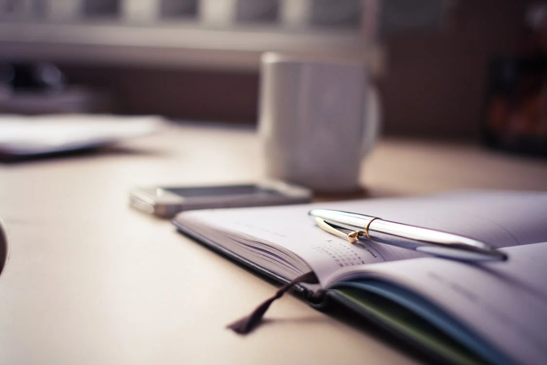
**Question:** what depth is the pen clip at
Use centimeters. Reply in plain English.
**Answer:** I'd say 52.3 cm.

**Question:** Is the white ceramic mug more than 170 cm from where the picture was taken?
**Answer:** no

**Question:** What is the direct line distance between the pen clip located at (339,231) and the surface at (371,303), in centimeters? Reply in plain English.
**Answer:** approx 8.6 cm

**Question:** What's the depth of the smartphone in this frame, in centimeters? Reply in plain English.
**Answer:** Roughly 64.7 cm from the viewpoint.

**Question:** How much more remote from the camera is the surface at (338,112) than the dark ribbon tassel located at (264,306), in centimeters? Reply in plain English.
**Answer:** Roughly 29.1 cm.

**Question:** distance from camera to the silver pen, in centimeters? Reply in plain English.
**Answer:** 47.9 cm.

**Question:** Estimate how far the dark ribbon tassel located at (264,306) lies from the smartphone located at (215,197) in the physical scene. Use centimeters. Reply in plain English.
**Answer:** Looks like 20.4 cm.

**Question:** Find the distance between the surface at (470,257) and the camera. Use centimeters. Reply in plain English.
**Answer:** I'd say 44.7 cm.

